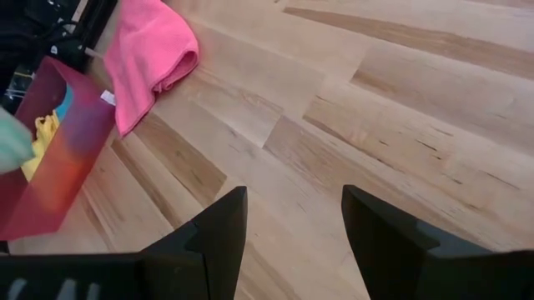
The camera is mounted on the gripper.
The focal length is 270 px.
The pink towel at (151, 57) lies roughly 33 cm from the fingertips.
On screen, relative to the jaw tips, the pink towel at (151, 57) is higher.
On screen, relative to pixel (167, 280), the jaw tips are higher.
